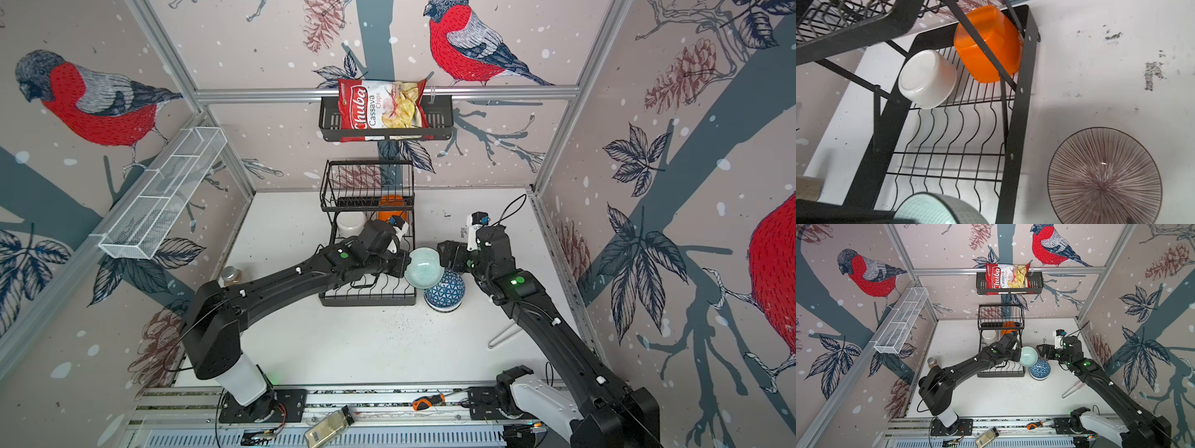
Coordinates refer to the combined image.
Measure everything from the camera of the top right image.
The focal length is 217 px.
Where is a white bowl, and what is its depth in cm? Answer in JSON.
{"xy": [925, 80], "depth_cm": 39.5}
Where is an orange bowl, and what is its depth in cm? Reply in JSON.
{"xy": [1001, 37], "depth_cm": 34.4}
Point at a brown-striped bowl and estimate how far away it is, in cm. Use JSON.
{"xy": [1105, 185], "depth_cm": 26.7}
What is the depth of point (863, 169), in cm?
37.3
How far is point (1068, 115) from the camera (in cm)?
34.0
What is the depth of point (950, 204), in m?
0.135
